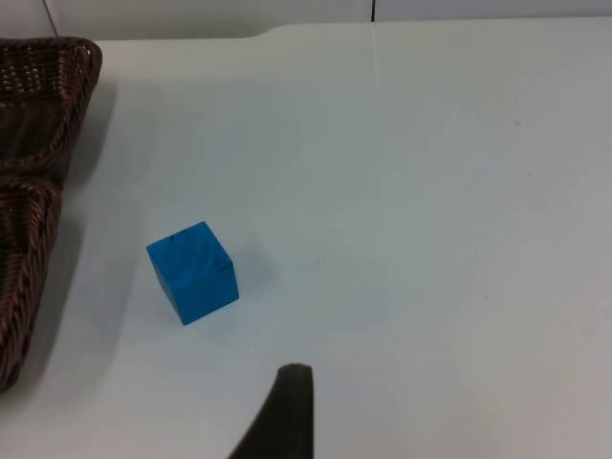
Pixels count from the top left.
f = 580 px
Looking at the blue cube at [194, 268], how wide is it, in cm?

5.2 cm

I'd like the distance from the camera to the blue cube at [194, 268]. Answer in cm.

42.5 cm

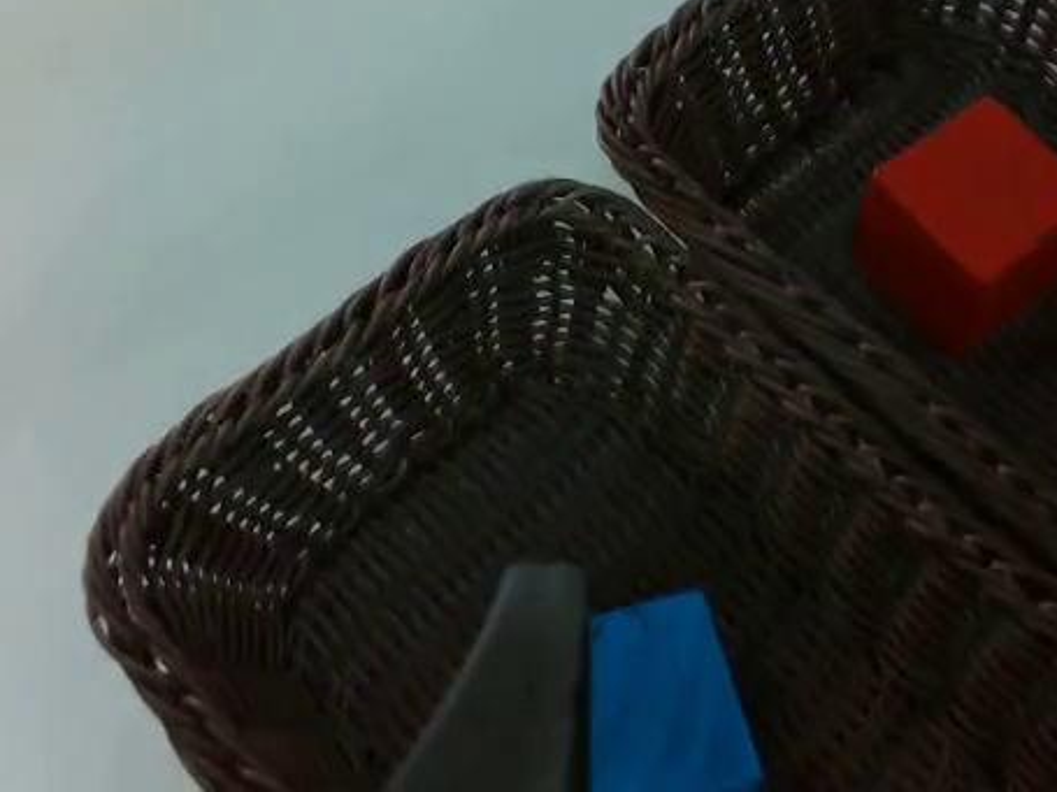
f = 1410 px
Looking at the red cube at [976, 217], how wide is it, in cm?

6.6 cm

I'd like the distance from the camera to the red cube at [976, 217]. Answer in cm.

41.9 cm

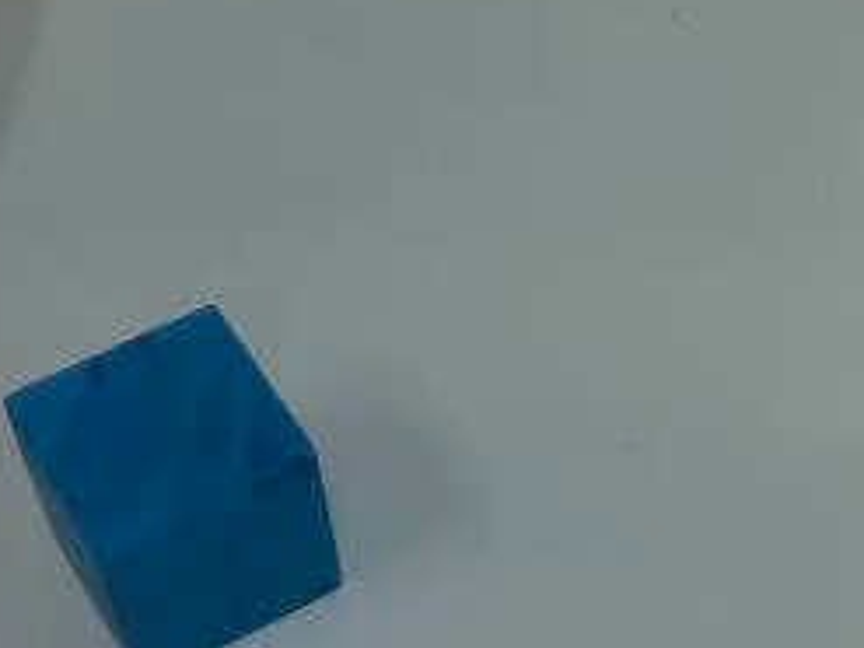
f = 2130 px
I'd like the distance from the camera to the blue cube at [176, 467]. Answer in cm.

42.8 cm

